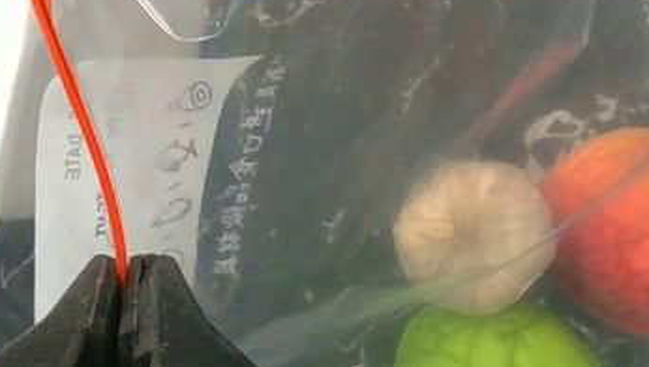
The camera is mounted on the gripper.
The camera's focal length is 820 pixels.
So how far away from us is pixel [578, 274] in this picture, in centimeters? Return JSON.
Answer:
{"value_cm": 28.4}
Tell me how far it is between pixel [366, 167] and pixel [432, 225]. I need it in centimeters. Return JSON.
Answer:
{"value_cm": 8.9}
Pixel [432, 225] is how far from the camera, in centimeters? Return JSON.
Answer:
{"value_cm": 27.9}
Is pixel [501, 126] in front of pixel [439, 225], as seen from the camera? Return JSON.
Answer:
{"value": false}
is the camera less than 70 centimeters away from pixel [499, 47]
Return JSON.
Answer:
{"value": true}
Let me know the depth of pixel [366, 167]. I need it in centimeters. Return JSON.
Answer:
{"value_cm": 36.4}
distance camera pixel [355, 334]
I need it in centimeters. Return JSON.
Answer:
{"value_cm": 36.2}
